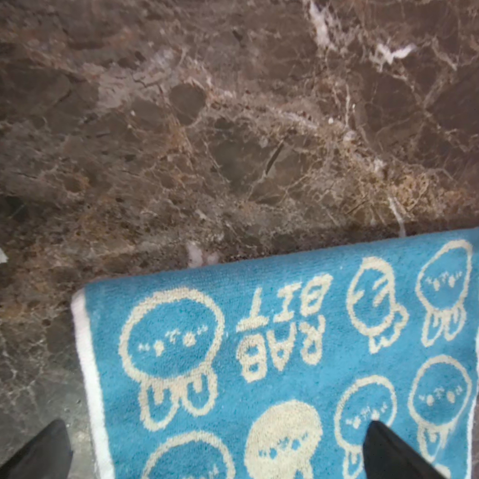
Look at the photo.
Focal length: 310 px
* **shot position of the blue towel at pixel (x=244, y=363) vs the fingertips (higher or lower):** higher
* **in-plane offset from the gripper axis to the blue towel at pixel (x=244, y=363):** 1.7 cm right; 2.4 cm down
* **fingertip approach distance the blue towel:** 5.6 cm
